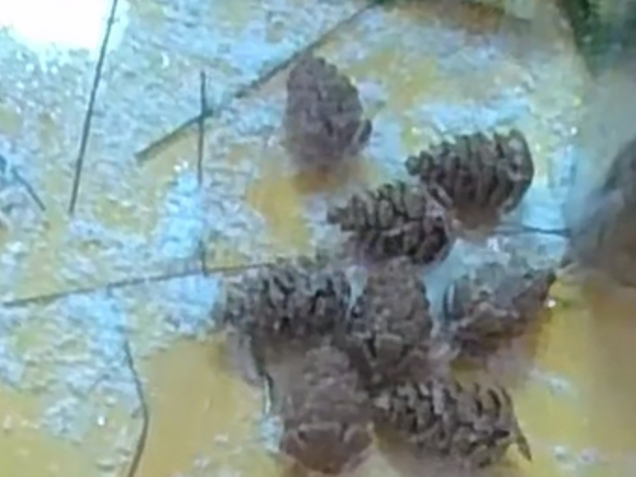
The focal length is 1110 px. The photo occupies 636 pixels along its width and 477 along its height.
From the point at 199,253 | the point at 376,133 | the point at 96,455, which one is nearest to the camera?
the point at 96,455

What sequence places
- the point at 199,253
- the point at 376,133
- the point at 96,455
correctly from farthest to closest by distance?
1. the point at 376,133
2. the point at 199,253
3. the point at 96,455

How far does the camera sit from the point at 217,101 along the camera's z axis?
331 mm

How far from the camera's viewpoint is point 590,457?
30.9 cm

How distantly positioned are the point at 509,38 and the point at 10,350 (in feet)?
0.626

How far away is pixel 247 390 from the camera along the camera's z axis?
0.969 feet

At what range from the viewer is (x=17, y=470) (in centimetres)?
27.3

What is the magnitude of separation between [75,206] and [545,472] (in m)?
0.148

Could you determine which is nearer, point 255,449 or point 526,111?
point 255,449

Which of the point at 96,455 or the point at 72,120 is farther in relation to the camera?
the point at 72,120

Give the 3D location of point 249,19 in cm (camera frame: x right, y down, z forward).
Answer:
(-2.1, -6.8, 34.7)

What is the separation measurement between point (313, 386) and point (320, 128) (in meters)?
0.076

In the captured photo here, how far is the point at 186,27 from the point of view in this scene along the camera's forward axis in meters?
0.340

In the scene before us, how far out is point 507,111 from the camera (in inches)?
13.95

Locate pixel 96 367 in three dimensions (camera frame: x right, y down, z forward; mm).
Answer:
(-58, 34, 289)

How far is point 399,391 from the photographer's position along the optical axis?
0.945ft

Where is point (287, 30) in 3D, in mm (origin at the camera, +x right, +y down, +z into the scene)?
(-10, -65, 348)

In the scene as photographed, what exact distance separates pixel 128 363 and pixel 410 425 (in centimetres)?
7.5

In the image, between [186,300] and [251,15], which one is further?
[251,15]

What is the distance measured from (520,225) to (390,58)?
68 millimetres

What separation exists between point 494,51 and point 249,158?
9.5cm

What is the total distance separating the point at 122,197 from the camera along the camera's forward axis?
1.019 feet

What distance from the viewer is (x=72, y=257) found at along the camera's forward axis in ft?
0.985
